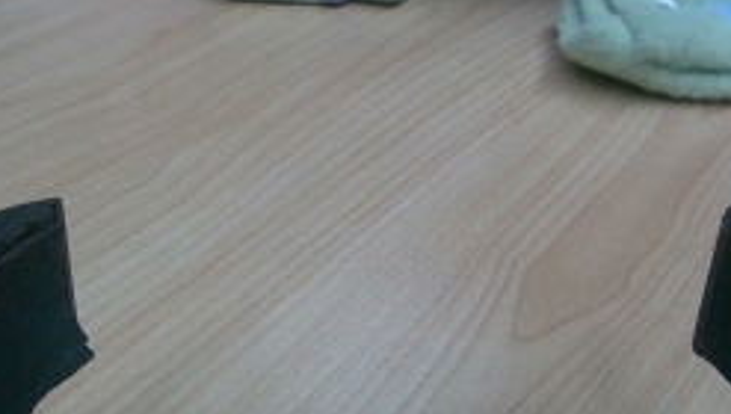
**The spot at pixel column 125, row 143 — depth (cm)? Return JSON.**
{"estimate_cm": 23.0}

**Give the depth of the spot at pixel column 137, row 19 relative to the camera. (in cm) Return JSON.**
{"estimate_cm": 31.6}

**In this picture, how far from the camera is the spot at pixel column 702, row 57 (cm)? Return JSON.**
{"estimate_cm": 22.6}

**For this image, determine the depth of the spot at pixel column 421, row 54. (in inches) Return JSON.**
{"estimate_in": 10.7}

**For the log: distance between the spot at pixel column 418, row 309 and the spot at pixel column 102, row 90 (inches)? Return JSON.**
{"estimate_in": 6.8}

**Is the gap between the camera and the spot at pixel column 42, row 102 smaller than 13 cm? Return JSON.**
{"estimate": false}

